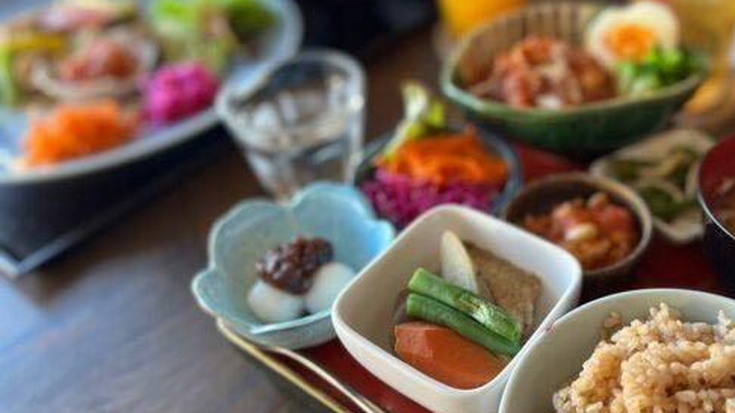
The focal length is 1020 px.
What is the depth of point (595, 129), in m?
0.527
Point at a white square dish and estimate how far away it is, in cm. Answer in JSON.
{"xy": [424, 250], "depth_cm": 47.2}
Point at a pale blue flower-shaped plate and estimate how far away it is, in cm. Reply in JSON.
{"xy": [277, 230], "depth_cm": 50.8}
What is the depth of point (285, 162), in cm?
56.7
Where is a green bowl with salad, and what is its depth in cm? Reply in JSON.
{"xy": [573, 77], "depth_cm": 55.8}
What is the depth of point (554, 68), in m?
0.565
